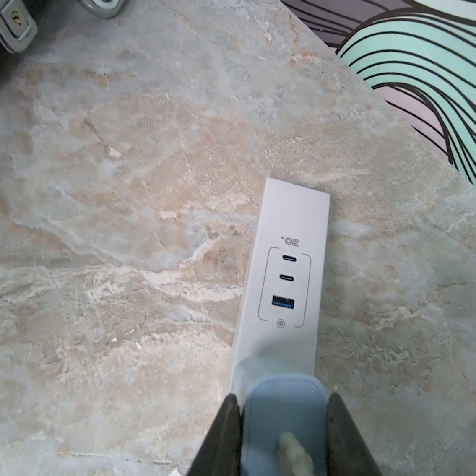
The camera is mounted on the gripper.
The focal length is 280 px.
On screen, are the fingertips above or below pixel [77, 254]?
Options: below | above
below
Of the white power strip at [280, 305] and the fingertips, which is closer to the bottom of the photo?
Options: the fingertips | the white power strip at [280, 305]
the fingertips
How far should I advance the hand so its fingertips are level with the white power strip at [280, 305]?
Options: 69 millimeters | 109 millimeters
69 millimeters
